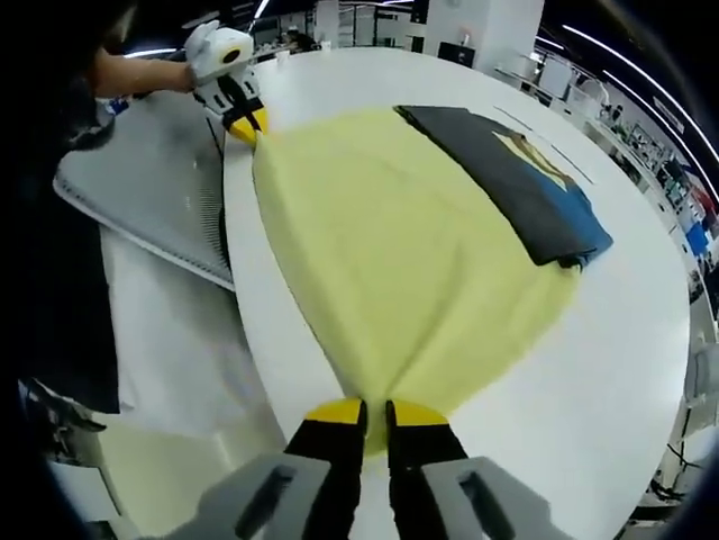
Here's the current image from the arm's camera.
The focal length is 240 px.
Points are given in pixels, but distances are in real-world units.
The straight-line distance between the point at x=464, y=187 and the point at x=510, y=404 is 0.192 m.
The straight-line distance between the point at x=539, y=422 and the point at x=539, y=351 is 0.051 m.
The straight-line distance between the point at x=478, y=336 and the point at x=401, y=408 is 0.069 m.
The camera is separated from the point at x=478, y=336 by 0.137 m.
